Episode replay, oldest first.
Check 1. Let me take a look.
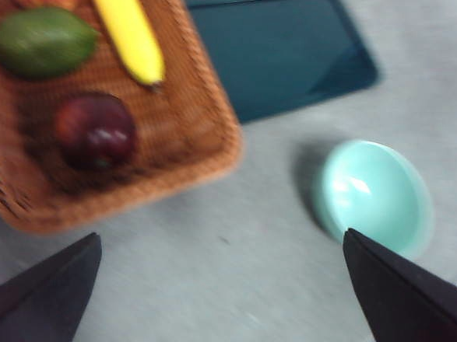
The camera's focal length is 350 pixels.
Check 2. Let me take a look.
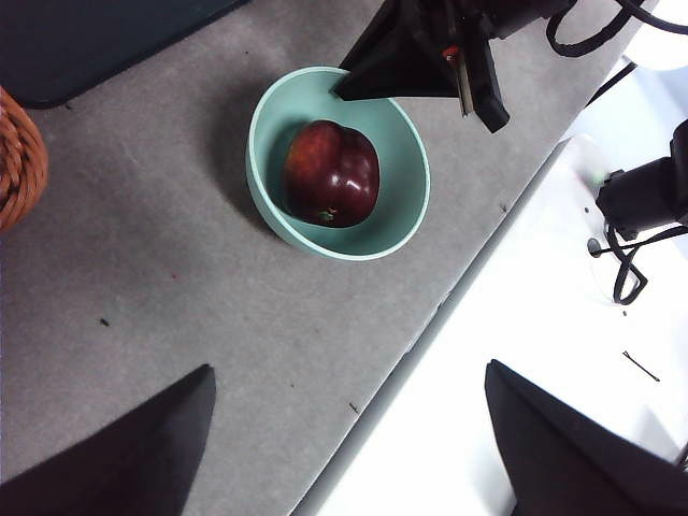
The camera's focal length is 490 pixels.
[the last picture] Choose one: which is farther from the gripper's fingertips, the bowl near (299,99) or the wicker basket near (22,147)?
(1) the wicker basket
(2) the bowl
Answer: 2
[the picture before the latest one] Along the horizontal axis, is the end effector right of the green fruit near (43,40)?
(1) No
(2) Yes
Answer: 2
